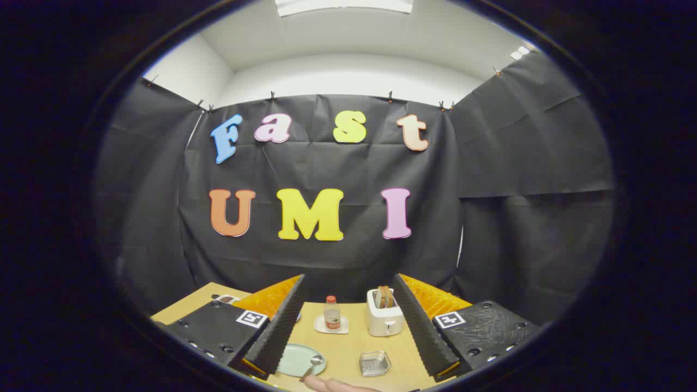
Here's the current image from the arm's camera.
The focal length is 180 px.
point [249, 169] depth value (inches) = 34
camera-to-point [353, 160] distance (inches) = 37
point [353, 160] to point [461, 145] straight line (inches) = 27
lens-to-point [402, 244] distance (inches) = 36
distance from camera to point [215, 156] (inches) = 32
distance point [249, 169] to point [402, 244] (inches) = 39
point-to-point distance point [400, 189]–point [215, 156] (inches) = 46
